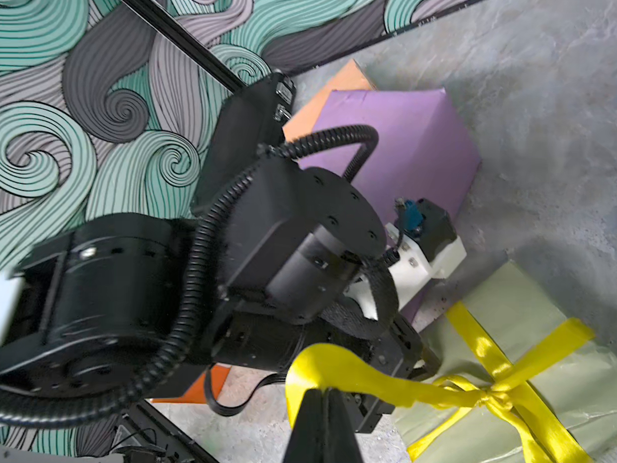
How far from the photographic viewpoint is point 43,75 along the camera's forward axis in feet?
2.076

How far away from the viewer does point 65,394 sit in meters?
0.142

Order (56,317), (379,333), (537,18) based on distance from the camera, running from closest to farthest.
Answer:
1. (56,317)
2. (379,333)
3. (537,18)

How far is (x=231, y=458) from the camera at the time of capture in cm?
48.9

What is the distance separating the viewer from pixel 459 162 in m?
0.383

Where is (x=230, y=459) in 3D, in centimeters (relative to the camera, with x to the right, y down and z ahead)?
(-10.8, 29.6, 49.0)

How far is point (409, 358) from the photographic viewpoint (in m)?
0.233

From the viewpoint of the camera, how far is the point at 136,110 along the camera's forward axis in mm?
754

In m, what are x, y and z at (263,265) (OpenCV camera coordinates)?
(-0.020, 0.014, 0.152)

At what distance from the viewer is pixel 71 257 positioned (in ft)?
0.520

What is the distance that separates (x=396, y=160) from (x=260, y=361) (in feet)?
0.745

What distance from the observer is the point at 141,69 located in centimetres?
75.8

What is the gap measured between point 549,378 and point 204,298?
0.867ft

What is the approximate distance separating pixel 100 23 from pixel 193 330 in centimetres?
80.1

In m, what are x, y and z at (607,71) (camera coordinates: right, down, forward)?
(0.337, -0.168, 0.364)

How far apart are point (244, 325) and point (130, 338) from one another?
5.9 cm

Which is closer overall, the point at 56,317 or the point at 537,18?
the point at 56,317

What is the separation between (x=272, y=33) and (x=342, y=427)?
0.803m

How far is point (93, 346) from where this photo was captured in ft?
0.449

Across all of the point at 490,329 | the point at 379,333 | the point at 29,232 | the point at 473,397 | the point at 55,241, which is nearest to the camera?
the point at 55,241

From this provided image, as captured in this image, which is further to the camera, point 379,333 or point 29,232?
point 29,232

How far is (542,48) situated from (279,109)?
0.464m

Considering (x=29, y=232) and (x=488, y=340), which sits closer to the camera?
(x=488, y=340)
